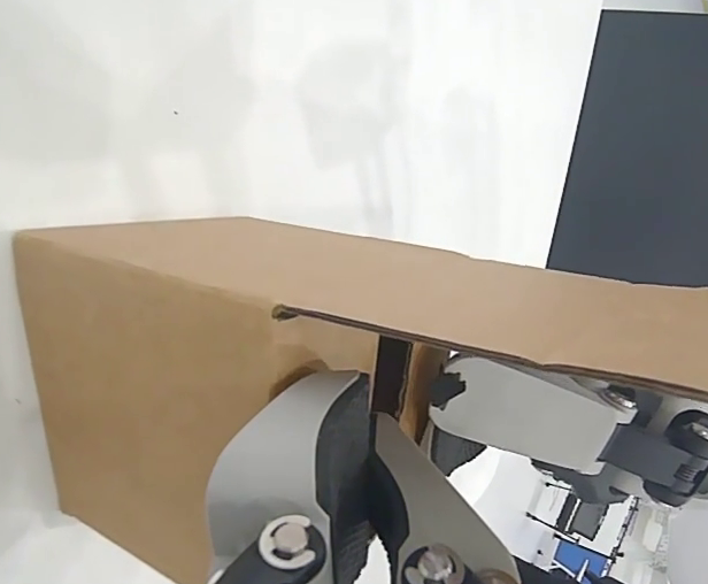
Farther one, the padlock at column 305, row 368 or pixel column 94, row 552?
not in frame
Give the pixel coordinates of a carton.
column 151, row 408
Find which of pixel column 186, row 504 and pixel column 391, row 228 lies farther from the camera.
pixel column 391, row 228
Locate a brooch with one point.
brooch not found
